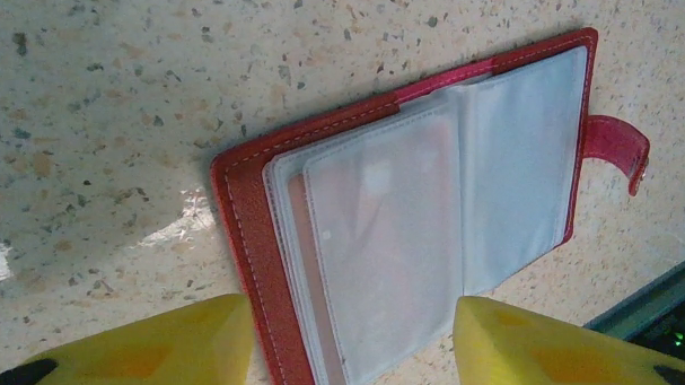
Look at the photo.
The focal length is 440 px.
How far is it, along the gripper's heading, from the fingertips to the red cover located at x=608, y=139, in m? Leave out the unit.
0.10
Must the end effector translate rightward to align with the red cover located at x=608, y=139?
yes
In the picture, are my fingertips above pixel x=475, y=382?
yes
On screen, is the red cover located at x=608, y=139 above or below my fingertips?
above
